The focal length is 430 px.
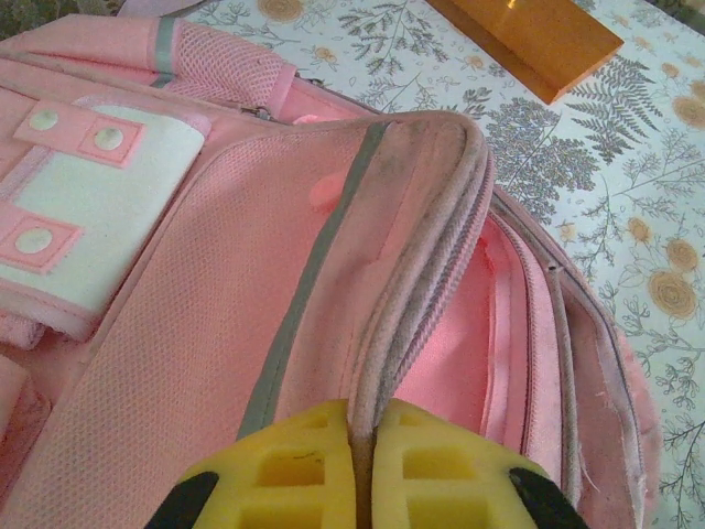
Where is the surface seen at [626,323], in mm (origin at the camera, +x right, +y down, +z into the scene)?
(195, 42, 307)

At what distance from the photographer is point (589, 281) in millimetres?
317

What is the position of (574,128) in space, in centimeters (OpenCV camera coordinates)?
(19.6, -12.3, 38.3)

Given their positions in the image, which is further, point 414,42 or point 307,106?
point 414,42

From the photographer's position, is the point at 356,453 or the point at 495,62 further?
the point at 495,62

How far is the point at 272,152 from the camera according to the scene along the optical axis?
0.697 feet

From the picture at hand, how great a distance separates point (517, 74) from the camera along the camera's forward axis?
39.5cm

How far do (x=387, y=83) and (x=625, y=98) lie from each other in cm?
23.8

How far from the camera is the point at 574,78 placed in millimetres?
385

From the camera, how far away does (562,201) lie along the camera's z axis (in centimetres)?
34.5

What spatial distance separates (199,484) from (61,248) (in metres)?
0.172

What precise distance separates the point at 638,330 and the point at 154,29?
38.1 centimetres

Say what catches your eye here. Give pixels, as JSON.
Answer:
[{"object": "backpack", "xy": [199, 287]}]

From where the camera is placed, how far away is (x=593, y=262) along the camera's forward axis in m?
0.324

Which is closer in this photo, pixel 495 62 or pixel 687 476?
pixel 687 476

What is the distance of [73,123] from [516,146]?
12.43 inches

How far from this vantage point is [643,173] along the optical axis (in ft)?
1.227

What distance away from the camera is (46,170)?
8.01 inches
